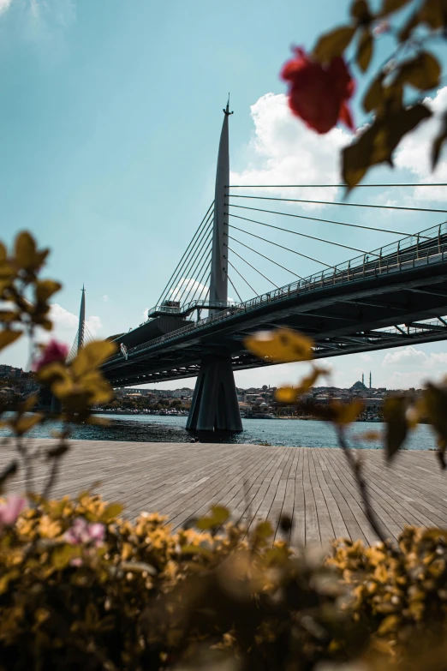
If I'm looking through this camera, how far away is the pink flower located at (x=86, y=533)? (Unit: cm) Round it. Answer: Somewhere near 76 centimeters.
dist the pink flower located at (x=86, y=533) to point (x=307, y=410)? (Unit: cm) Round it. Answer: Somewhere around 32 centimeters.
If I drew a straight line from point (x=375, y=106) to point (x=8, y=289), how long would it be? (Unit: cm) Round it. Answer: That's roughly 50 centimeters.
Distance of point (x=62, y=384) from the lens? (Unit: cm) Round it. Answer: Looks like 74 centimeters.
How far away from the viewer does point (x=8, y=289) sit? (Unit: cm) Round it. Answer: Estimated at 75 centimeters.
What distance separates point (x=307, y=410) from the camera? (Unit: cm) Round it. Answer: Estimated at 74 centimeters.
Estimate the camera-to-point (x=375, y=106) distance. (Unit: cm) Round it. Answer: The camera is 72 centimeters from point (x=375, y=106).
